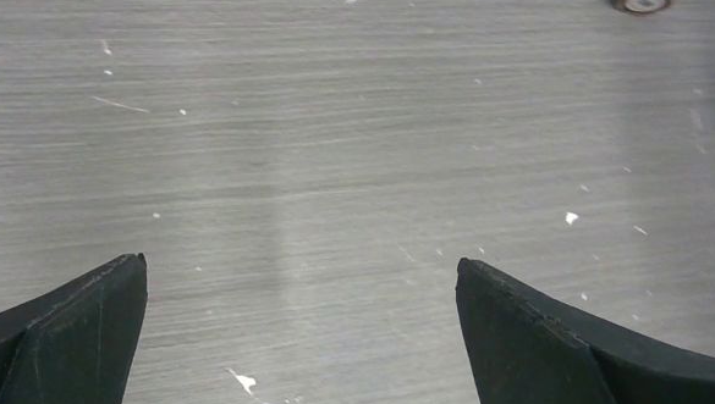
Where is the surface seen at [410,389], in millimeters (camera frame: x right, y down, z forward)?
(37, 135, 382)

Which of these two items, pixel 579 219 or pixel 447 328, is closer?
pixel 447 328

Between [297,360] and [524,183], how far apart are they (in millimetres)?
219

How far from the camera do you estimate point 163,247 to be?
0.341 metres

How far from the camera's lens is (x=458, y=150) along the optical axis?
1.341ft

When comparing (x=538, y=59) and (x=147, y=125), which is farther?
(x=538, y=59)

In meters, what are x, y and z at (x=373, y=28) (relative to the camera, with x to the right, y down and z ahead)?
(0.011, -0.129, 0.397)

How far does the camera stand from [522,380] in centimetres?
10.9

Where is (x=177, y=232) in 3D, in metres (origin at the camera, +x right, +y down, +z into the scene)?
(-0.121, 0.021, 0.345)

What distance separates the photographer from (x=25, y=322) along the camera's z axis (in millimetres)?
89

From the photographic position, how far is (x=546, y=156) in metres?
0.430

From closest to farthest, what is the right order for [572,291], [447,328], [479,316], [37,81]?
[479,316] < [37,81] < [447,328] < [572,291]

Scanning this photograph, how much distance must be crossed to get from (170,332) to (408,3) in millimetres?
296

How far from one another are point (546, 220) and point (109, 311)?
37.0 cm

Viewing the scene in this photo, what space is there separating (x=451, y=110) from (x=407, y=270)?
0.414ft

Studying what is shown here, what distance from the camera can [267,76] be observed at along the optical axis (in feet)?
1.217

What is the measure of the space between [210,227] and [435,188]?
0.167m

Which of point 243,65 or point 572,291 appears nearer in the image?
point 243,65

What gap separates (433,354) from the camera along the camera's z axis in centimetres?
38.9

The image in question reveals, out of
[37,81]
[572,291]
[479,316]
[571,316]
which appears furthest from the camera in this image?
[572,291]

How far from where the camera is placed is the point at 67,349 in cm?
9.6

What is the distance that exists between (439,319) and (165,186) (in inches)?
8.54

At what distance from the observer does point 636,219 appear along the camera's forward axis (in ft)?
1.473
